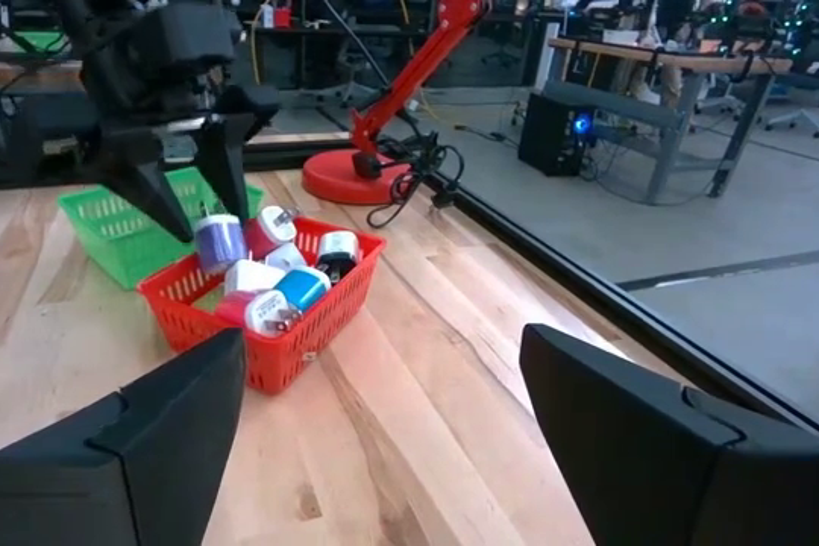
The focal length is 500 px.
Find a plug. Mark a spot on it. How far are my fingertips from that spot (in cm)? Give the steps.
Where the fingertips would meet: at (399, 356), depth ~ 10.9 cm
Plug: at (219, 240), depth ~ 33.7 cm
Forward = object depth - fingertip depth = 33.7 - 10.9 = 22.8 cm
Right of the fingertips ~ -10.1 cm
Down from the fingertips ~ -4.0 cm
Distance = sqrt(forward**2 + right**2 + down**2) = sqrt(22.8**2 + (-10.1)**2 + (-4.0)**2) = 25.3 cm
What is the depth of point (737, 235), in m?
2.573
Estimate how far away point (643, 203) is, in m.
2.945
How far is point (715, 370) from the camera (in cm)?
33.0
